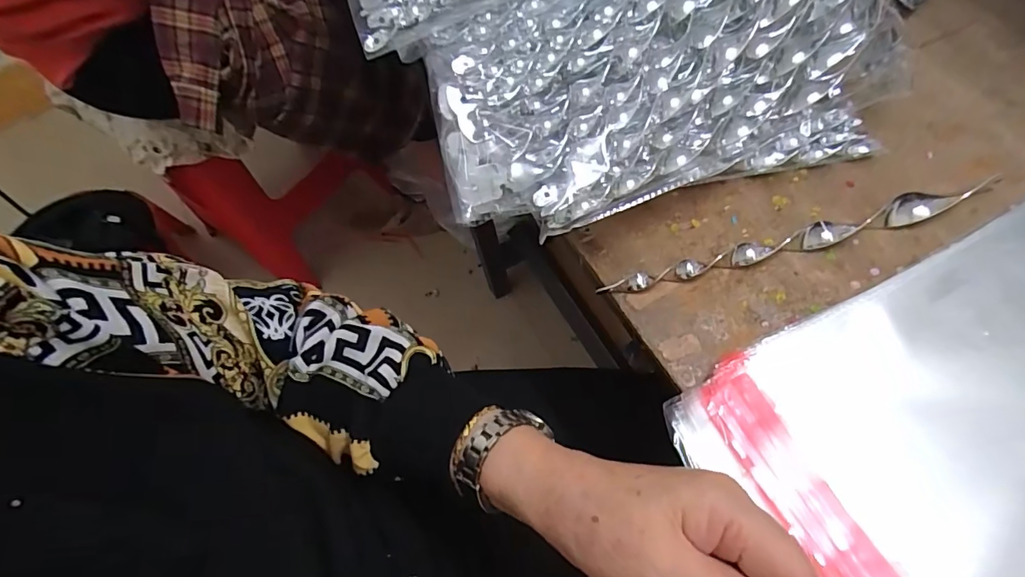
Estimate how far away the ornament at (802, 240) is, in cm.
33.5
